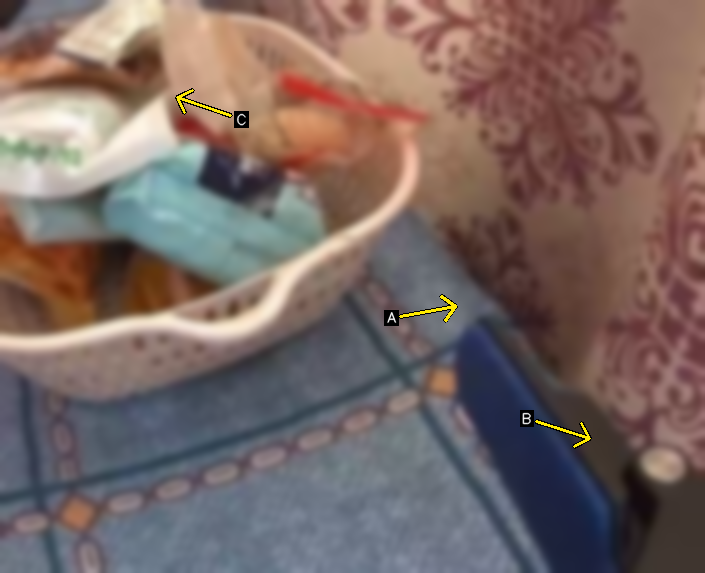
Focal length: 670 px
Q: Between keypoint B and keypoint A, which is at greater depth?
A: keypoint A
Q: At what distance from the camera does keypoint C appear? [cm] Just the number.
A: 17.5
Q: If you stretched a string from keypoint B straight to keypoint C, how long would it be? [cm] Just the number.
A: 14.2
